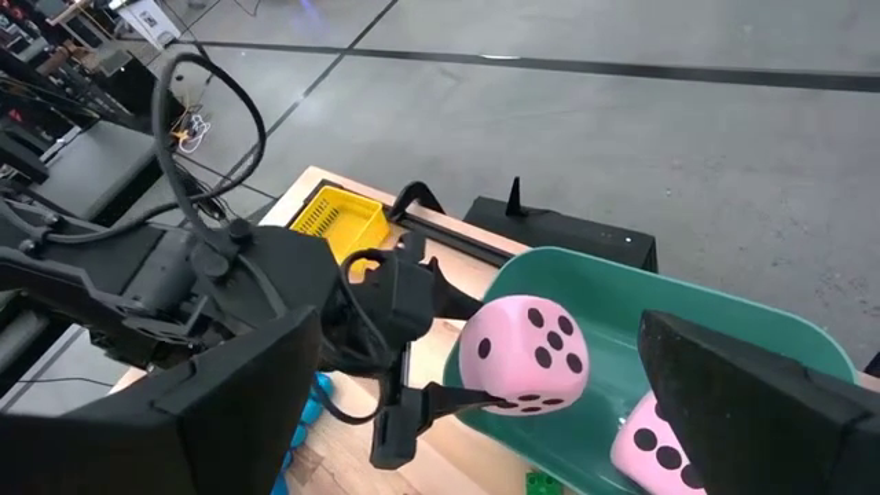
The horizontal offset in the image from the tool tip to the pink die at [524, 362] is 5.3 centimetres to the right.
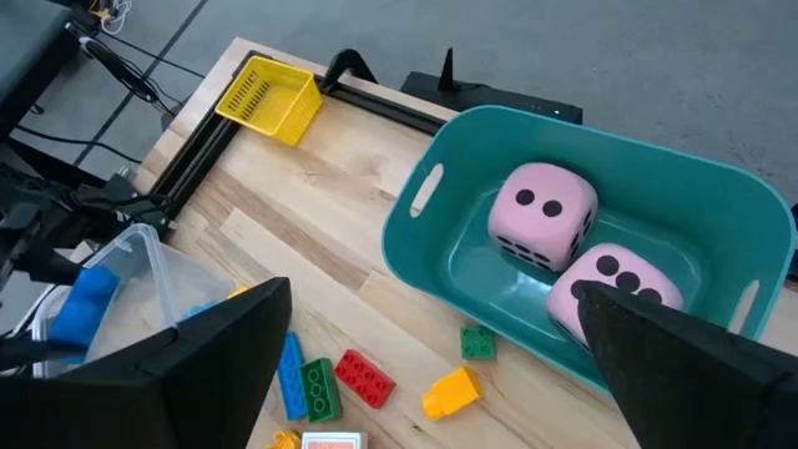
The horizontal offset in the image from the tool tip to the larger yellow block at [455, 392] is 4.3 centimetres to the right.
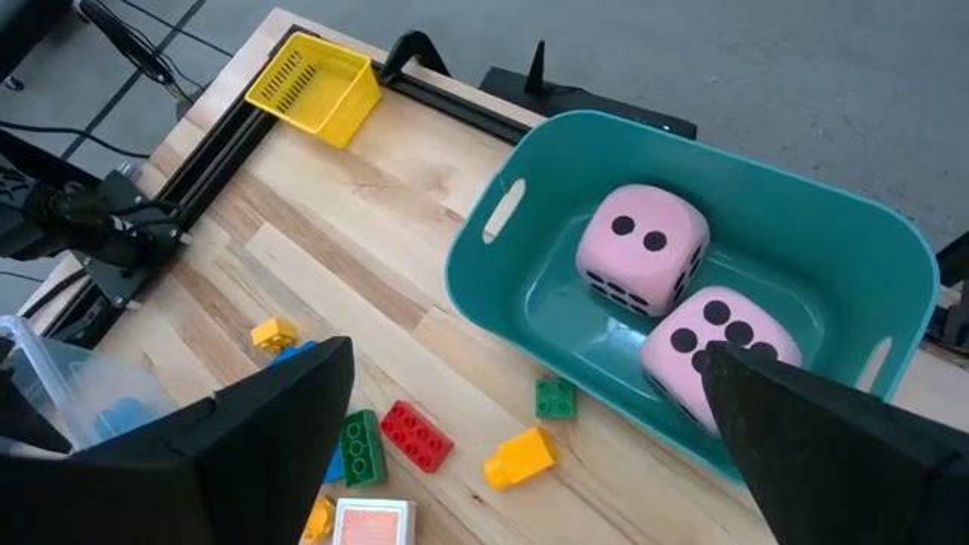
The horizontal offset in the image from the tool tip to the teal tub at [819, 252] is 22.9 centimetres to the right.
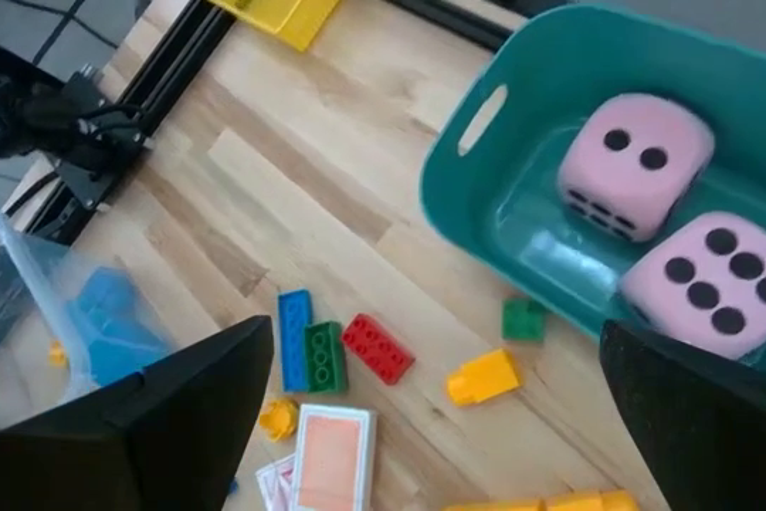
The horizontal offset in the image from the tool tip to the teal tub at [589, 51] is 13.0 centimetres to the right.
